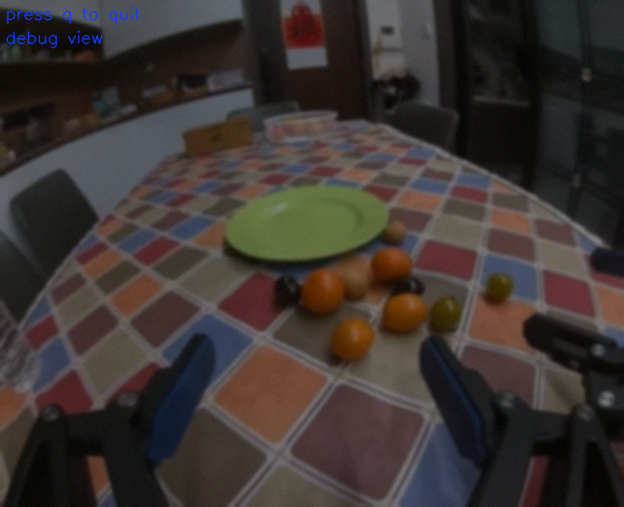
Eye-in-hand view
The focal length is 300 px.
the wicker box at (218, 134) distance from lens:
3.3 ft
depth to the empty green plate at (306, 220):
1.4 ft
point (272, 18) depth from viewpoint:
6.3 ft
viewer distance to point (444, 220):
1.3 ft
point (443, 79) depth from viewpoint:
5.5 ft
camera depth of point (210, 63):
6.1 ft
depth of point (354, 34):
6.8 ft
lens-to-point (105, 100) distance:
5.9 ft
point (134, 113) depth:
5.7 ft
